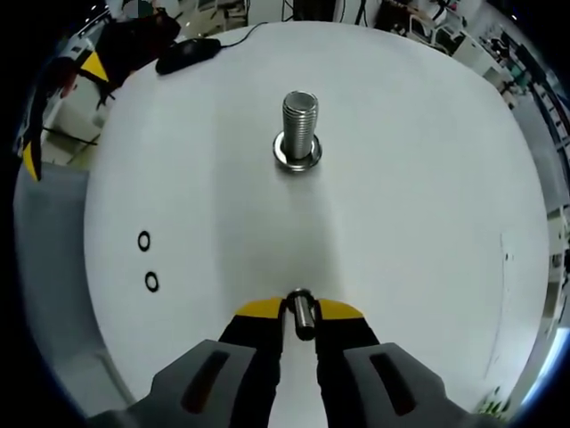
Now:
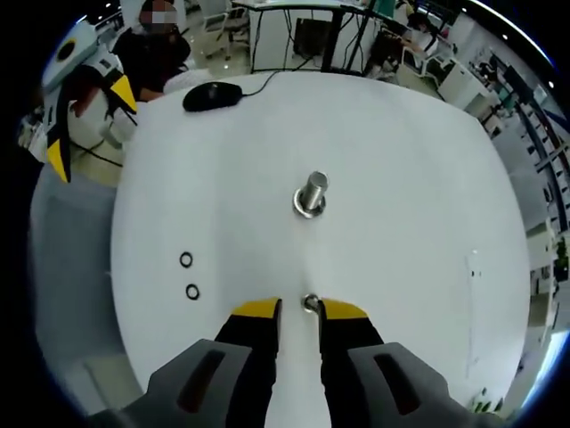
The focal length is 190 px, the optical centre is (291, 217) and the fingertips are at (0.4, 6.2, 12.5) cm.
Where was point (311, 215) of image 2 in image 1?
[301, 167]
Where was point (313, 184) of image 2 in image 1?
[291, 109]
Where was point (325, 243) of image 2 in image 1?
[323, 211]
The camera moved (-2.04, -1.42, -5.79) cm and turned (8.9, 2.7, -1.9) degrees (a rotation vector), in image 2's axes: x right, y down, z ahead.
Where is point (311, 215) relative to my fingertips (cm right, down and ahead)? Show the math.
In image 1: (301, 167)
Lens distortion: small
With the camera's turn undone = (301, 167) rotated by (-8.9, -2.7, 1.9) degrees = (293, 198)
Parallax in x = 293 − 311 = -18 px
Pixels from centre = 293 − 291 = 2 px
Depth = (focal length × move right − pixels from centre × move ahead) / parallax = (190 × (-2.04) − 2 × (-5.79)) / (-18) = (-387.6 − (-11.58)) / (-18) = -376.02 / (-18) = 20.9 cm
Right of the camera = (x − centre x) × depth / focal length = (311 − 291) × 20.9 / 190 = 2.2 cm
Down from the camera = (y − centre y) × depth / focal length = (215 − 217) × 20.9 / 190 = -0.2 cm
Offset = (right, down, depth) − fingertips = (2.2, -0.2, 20.9) − (0.4, 6.2, 12.5) = (1.8, -6.4, 8.4) cm
Would the fingertips close on that exact spot? no
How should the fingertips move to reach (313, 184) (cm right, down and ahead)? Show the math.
In image 1: (291, 109)
Lens distortion: too large to triangulate
Depth ≈ 16.0 cm
Right of the camera = (x − centre x) × depth / focal length = (313 − 291) × 16.0 / 190 = 1.9 cm
Down from the camera = (y − centre y) × depth / focal length = (184 − 217) × 16.0 / 190 = -2.8 cm
Offset = (right, down, depth) − fingertips = (1.9, -2.8, 16.0) − (0.4, 6.2, 12.5) = (1.5, -9.0, 3.5) cm
Would the fingertips close on that exact spot? no
